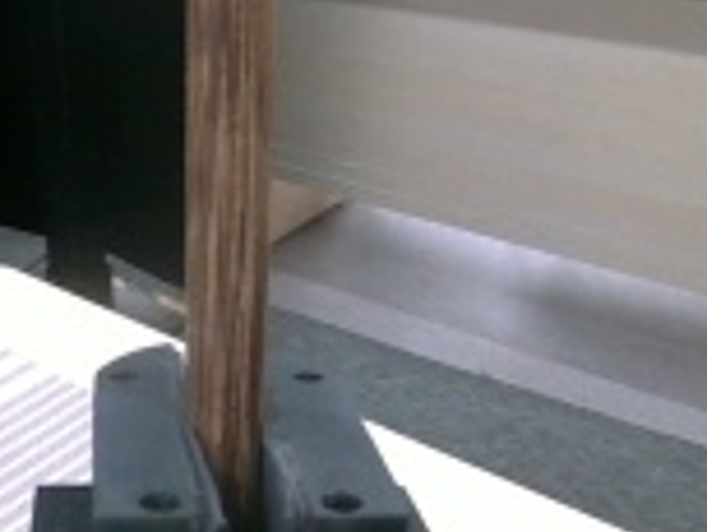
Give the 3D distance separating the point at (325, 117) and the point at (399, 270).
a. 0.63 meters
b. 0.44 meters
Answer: b. 0.44 meters
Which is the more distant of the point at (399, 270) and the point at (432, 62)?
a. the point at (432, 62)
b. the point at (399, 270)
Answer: b. the point at (399, 270)
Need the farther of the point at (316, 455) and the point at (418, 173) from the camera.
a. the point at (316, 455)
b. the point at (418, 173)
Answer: b. the point at (418, 173)
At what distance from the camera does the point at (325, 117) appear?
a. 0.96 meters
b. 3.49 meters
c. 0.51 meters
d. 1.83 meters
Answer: d. 1.83 meters
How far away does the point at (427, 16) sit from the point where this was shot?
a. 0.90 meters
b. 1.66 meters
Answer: b. 1.66 meters
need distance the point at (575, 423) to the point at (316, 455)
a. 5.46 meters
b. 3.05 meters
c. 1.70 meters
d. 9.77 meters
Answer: c. 1.70 meters
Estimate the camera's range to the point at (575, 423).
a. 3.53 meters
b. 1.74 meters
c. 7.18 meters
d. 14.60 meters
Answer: b. 1.74 meters
